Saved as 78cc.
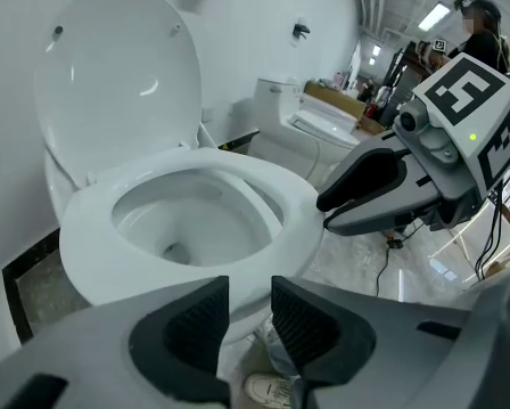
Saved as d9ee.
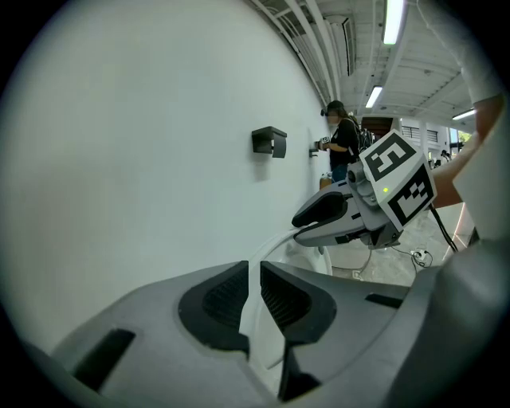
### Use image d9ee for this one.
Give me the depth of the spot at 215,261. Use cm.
43.9 cm

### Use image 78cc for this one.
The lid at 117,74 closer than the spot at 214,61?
yes

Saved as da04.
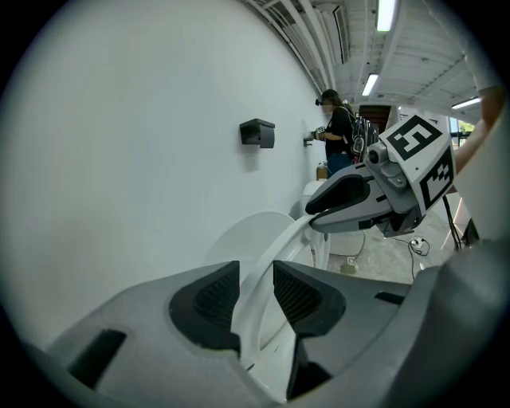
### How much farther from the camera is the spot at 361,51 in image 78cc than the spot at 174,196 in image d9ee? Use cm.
349.0 cm

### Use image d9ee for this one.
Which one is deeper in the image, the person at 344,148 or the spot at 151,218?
the person at 344,148

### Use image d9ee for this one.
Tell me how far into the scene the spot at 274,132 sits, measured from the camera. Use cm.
47.0 cm

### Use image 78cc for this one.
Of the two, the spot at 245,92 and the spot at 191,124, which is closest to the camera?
the spot at 191,124

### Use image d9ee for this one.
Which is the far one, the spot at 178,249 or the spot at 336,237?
the spot at 178,249

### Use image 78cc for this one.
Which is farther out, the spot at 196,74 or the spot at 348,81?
the spot at 348,81

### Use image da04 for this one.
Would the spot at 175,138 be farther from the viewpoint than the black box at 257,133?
no

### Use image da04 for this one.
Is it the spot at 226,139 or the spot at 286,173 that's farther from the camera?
the spot at 286,173

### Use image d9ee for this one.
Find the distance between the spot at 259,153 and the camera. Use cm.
57.8 cm

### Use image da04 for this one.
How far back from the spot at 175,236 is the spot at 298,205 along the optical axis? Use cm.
101.4 cm

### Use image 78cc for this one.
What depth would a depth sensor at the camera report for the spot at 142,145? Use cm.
35.9 cm

